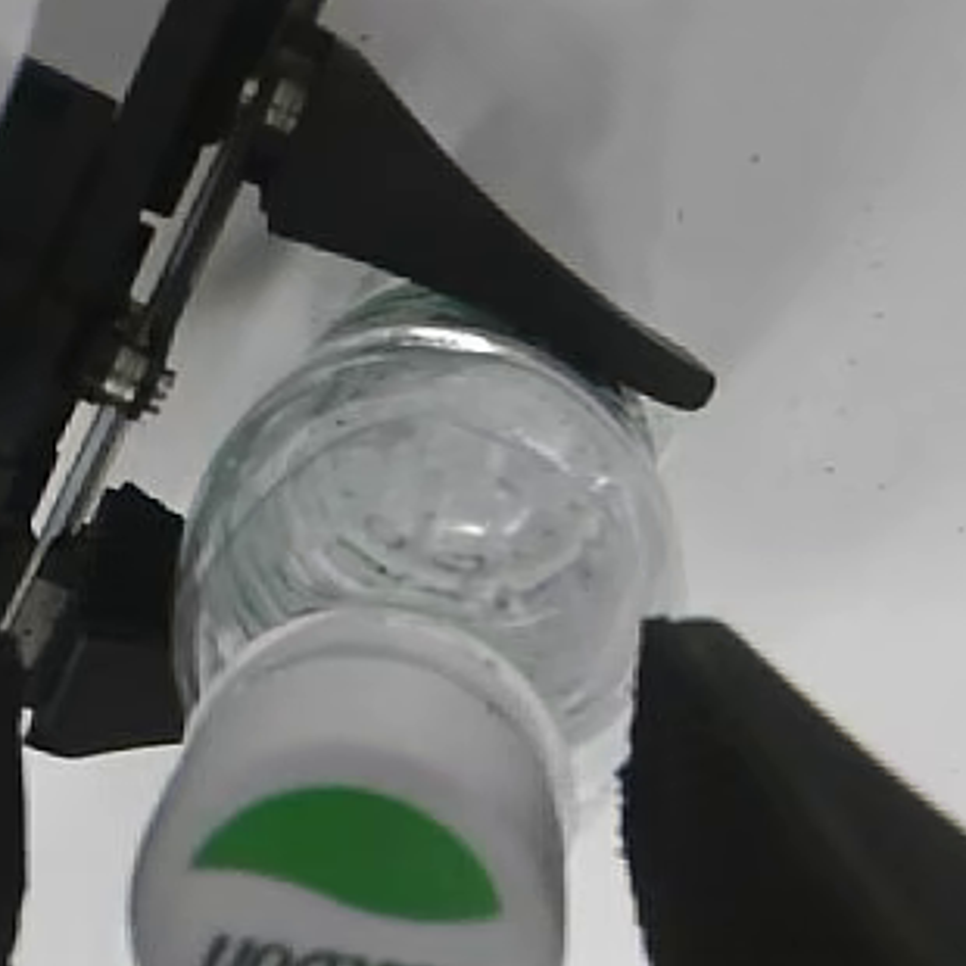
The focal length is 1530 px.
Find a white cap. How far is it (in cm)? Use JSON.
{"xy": [347, 911], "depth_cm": 10.4}
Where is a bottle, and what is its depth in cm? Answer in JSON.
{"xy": [422, 571], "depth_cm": 15.7}
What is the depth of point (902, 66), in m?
0.258
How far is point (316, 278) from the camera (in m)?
0.280
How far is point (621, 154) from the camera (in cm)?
26.8
